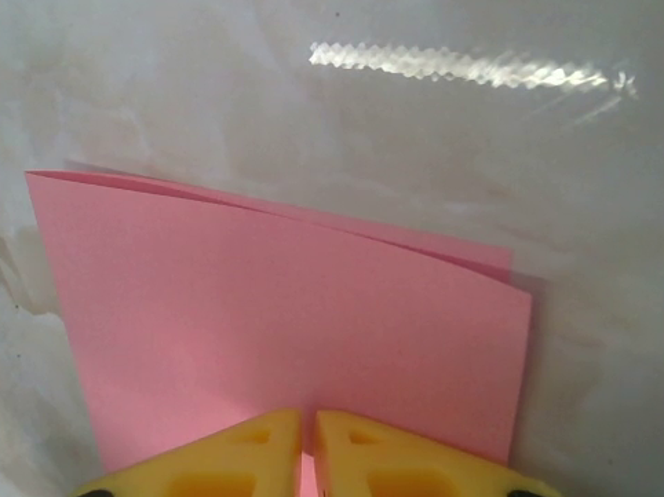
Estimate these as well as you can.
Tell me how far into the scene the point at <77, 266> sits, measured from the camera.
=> 11.8 cm
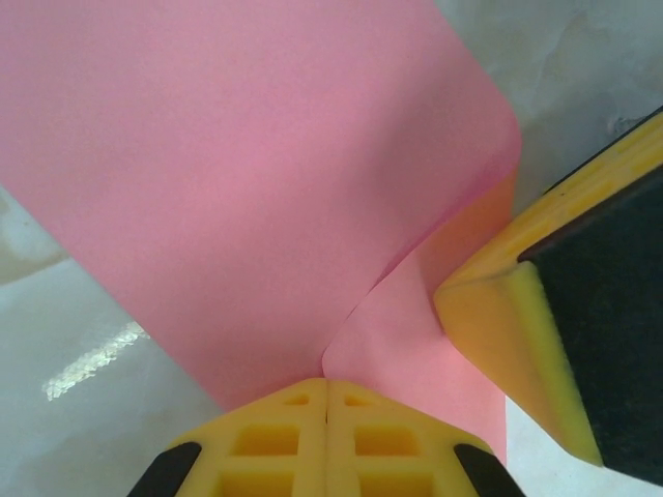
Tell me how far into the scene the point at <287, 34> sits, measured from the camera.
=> 9.0 cm
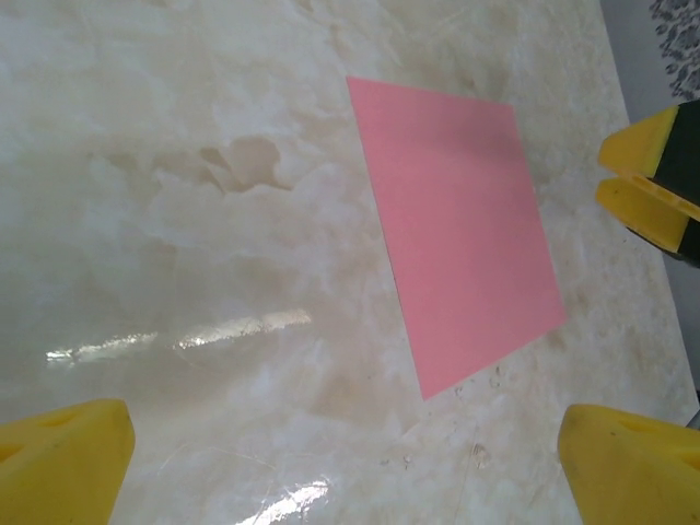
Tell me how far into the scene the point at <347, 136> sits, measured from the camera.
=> 23.8 cm
